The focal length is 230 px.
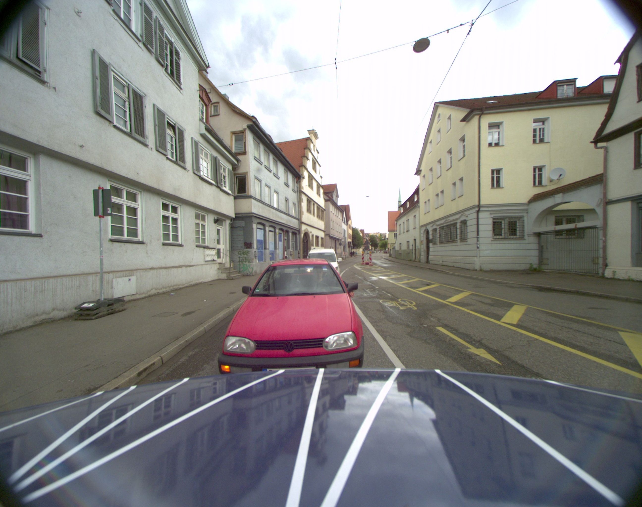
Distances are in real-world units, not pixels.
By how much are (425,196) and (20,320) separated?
28.2 meters

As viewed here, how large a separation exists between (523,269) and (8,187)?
22470 millimetres

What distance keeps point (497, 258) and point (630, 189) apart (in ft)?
21.7

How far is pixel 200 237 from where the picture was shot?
419 inches

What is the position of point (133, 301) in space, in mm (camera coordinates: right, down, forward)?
(-5613, 1353, 6688)

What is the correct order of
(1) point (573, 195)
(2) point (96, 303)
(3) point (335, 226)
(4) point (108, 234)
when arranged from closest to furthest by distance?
1. (2) point (96, 303)
2. (4) point (108, 234)
3. (1) point (573, 195)
4. (3) point (335, 226)

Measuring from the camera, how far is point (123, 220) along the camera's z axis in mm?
6682

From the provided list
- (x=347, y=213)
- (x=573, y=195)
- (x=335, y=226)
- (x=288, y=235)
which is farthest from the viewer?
(x=347, y=213)

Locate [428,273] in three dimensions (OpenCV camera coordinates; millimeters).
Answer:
(7643, 1273, 16157)

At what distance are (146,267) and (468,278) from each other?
51.7 feet

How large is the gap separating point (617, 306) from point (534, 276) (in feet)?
23.2

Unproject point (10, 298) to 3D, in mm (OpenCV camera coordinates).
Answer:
(-5667, 778, 4099)

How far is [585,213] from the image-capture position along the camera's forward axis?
14703 millimetres

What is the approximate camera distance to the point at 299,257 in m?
23.6

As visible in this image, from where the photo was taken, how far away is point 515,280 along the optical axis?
39.0 feet

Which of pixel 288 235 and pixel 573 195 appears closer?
pixel 573 195

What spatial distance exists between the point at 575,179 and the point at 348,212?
4776 cm

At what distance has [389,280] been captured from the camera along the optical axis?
497 inches

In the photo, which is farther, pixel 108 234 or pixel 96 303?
pixel 108 234

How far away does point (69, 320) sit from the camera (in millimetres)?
5020

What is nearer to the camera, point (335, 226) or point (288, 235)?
point (288, 235)

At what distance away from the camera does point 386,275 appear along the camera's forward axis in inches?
591

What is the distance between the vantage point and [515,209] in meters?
15.1
